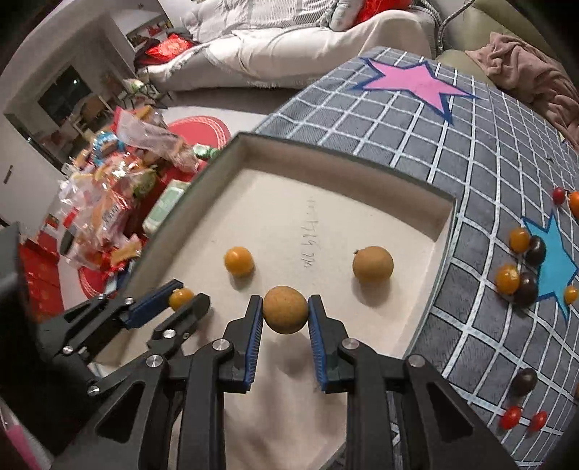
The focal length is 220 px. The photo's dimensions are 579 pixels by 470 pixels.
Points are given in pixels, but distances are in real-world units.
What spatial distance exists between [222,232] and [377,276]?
13.3 centimetres

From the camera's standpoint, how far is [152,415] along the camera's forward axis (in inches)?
1.62

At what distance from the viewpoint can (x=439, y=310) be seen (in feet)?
0.408

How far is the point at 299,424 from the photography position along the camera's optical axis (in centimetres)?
11.5

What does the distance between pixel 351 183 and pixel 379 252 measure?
0.070 meters

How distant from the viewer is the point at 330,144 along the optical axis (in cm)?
21.0

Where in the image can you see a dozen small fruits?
[518, 274]

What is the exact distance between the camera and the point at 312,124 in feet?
0.749

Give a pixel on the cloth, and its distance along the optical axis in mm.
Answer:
(398, 119), 205 mm

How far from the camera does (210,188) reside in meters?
0.203

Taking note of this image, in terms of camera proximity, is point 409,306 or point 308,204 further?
point 308,204

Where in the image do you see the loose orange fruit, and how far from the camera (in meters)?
(238, 261), 0.156 meters

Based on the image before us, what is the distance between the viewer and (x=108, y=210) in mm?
421

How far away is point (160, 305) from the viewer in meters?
0.145

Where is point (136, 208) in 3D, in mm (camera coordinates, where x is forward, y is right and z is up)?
(443, -353, 94)

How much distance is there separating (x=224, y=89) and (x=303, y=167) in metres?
1.875

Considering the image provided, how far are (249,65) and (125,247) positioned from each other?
1.140 m

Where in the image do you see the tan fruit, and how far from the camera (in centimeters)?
(285, 313), 10.5 centimeters

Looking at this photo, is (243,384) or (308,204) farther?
(308,204)

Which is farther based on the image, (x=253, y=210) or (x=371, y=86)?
(x=371, y=86)

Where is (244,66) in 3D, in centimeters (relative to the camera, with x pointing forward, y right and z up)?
(94.6, -22.8, 103.3)
